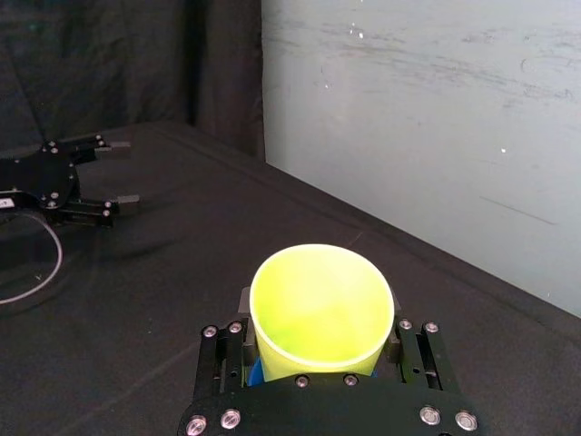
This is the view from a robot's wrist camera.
Operator: Please compute the straight-line distance between the spot at pixel column 477, row 175 and the spot at pixel column 463, row 282. Report lengths in metres. Just the number.
Robot: 0.319
Operator: Please compute the straight-line distance between the spot at pixel column 567, row 61 and the spot at pixel column 66, row 293. Report lengths in metres. Just the number.
Robot: 0.662
Operator: Please compute the straight-line distance between the spot at pixel column 449, row 272 and the spot at pixel column 470, row 232. Report lengths in metres. Just the number.
Robot: 0.324
Operator: With the spot at pixel column 66, row 293 as zero, what's the depth of the spot at pixel column 470, row 232 in metres? Just the number.
Robot: 0.314
Operator: Find the depth of the spot at pixel column 463, row 282. Report lengths in metres. Just the number.
Robot: 0.368
Operator: Which of these is closer to the viewer: the spot at pixel column 477, row 175 or the spot at pixel column 567, row 61?
Robot: spot at pixel column 567, row 61
